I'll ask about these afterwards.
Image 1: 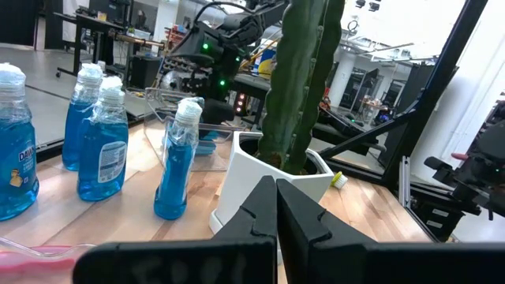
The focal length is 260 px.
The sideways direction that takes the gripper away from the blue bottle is right.
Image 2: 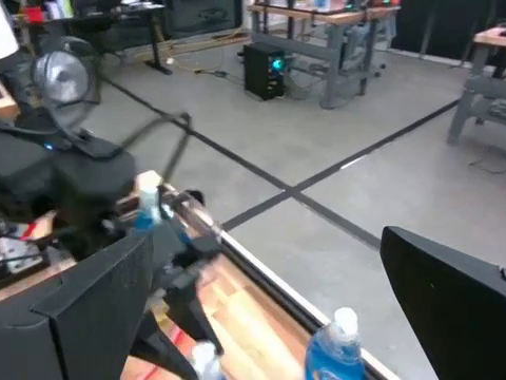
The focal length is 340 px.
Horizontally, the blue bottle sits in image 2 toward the right.
